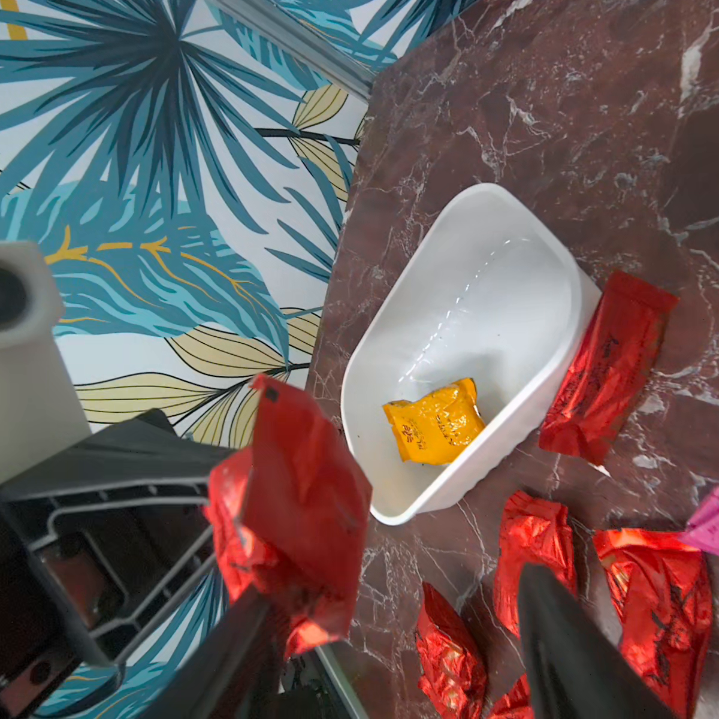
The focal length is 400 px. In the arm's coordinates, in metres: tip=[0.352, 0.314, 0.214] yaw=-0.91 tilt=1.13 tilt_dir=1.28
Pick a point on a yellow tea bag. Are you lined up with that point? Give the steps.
Yellow tea bag: at (433, 419)
Where the gripper would land, going straight down: (403, 584)
Offset right in the image ≈ -0.151 m (as if seen from straight overhead; perspective puts the point's pixel right of the landing spot)
Offset up in the image ≈ 0.084 m
Image right, in the arm's axes = (cos(yaw), sin(yaw)) = (cos(-0.91), sin(-0.91)) = (0.614, -0.790)
Image up, in the arm's axes = (-sin(yaw), cos(yaw)) = (0.790, 0.614)
Move = offset right · image right + offset up · image up = -0.151 · (0.614, -0.790) + 0.084 · (0.790, 0.614) = (-0.026, 0.171) m
Target = tip + move = (0.352, 0.314) + (-0.026, 0.171) = (0.326, 0.485) m
Length of the move = √((-0.026)² + 0.171²) = 0.173 m
Lined up (within 0.02 m)? 0.173 ≥ 0.02, so no
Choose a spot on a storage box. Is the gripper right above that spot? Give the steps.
Storage box: at (458, 206)
Where the gripper would land, going straight down: (403, 584)
Offset right in the image ≈ -0.091 m (as if seen from straight overhead; perspective puts the point's pixel right of the landing spot)
Offset up in the image ≈ 0.229 m
Image right, in the arm's axes = (cos(yaw), sin(yaw)) = (cos(-0.91), sin(-0.91)) = (0.614, -0.790)
Image up, in the arm's axes = (-sin(yaw), cos(yaw)) = (0.790, 0.614)
Move = offset right · image right + offset up · image up = -0.091 · (0.614, -0.790) + 0.229 · (0.790, 0.614) = (0.125, 0.212) m
Target = tip + move = (0.352, 0.314) + (0.125, 0.212) = (0.477, 0.526) m
Length of the move = √(0.125² + 0.212²) = 0.246 m
Lined up (within 0.02 m)? 0.246 ≥ 0.02, so no
